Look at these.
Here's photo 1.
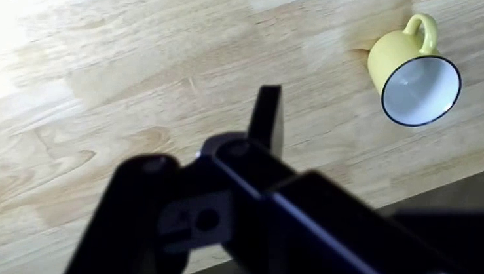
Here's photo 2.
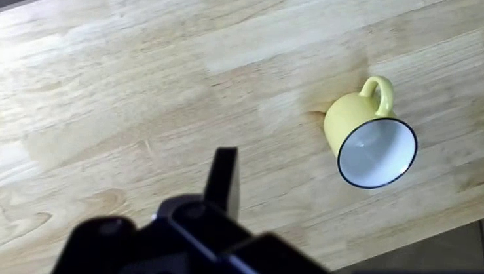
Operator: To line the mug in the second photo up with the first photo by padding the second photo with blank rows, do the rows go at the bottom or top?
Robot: bottom
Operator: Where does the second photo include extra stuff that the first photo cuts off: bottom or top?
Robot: top
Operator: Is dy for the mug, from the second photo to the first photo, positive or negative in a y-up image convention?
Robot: positive
